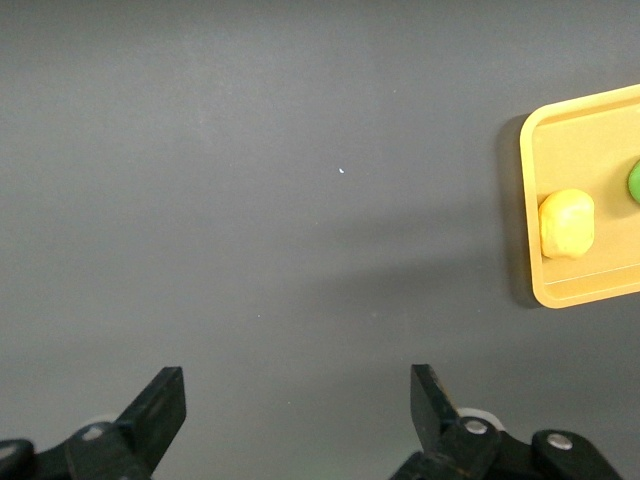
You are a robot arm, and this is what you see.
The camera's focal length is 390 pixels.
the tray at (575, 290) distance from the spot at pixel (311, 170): 392 millimeters
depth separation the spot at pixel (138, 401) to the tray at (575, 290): 401 millimeters
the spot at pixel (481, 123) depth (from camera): 478 millimeters
